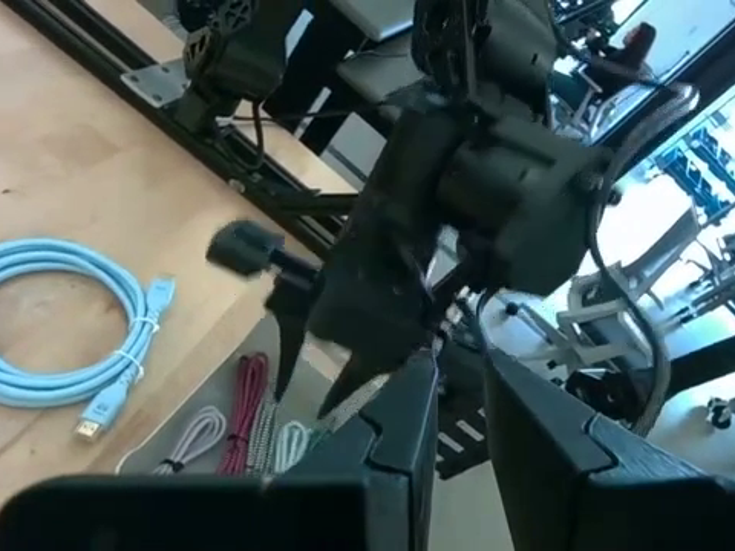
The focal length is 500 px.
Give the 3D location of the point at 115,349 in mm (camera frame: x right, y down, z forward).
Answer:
(-199, 59, 410)

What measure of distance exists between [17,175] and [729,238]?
4.734 metres

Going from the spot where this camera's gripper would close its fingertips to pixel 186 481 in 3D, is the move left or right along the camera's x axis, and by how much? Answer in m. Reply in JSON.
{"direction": "left", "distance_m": 0.033}

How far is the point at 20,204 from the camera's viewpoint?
44.0 cm

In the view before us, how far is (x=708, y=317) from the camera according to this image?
3.662 meters

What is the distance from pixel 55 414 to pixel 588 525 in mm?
394

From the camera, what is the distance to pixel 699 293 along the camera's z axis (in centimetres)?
372.7

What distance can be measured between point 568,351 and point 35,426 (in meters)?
2.250

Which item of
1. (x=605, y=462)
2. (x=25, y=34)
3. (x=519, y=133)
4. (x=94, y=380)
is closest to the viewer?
(x=605, y=462)

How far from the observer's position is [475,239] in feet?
0.784

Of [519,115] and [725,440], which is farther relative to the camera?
[725,440]

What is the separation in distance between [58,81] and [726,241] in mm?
4674

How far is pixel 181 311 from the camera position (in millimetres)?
467

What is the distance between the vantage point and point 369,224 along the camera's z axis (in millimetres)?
273

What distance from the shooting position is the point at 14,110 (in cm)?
49.4

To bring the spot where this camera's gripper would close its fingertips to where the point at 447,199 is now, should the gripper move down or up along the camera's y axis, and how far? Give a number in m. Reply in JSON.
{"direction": "up", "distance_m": 0.058}

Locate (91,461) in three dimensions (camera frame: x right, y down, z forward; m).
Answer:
(-0.189, 0.128, 0.355)

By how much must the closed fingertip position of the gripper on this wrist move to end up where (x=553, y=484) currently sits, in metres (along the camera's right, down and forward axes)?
(0.005, 0.008, -0.043)

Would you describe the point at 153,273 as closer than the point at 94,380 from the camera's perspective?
No

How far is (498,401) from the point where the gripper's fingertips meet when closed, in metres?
0.019

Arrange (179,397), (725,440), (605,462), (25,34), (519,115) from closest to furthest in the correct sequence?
(605,462) < (519,115) < (179,397) < (25,34) < (725,440)

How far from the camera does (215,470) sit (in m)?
0.382

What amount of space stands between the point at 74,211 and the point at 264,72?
0.233 metres

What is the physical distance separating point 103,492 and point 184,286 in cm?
47.4

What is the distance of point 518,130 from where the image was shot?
0.765ft

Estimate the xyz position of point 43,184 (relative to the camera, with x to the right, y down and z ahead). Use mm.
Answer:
(-286, -81, 464)
